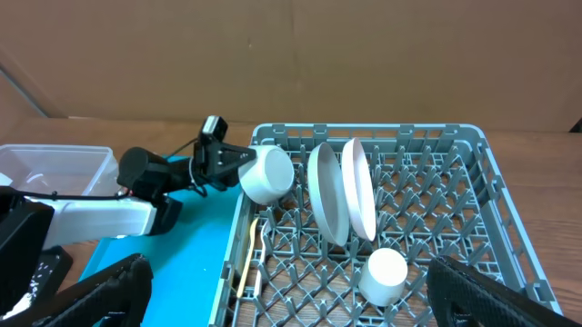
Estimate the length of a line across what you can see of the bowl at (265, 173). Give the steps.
Physical span ≈ 12.1 cm
Edges: (253, 200), (280, 148)
Span in pixels = √((280 - 253)² + (200 - 148)²) = 59 px
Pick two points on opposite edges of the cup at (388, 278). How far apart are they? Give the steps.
Physical span ≈ 6.1 cm
Edges: (363, 270), (404, 283)
Span in pixels = √((404 - 363)² + (283 - 270)²) = 43 px
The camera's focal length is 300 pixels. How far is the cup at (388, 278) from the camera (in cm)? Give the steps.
Depth = focal length · physical span / span in pixels = 300 · 6.1 / 43 = 42.6 cm
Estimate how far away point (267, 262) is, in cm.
56.8
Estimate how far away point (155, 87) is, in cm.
79.6
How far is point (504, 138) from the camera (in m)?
0.71
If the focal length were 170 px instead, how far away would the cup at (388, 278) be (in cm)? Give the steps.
Depth = focal length · physical span / span in pixels = 170 · 6.1 / 43 = 24.1 cm
